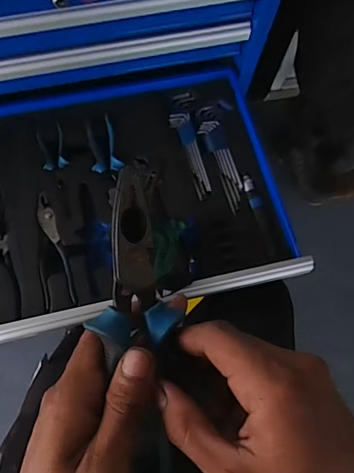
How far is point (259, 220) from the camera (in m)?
0.71
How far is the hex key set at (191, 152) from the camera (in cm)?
77.8
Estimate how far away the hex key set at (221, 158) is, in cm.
77.1
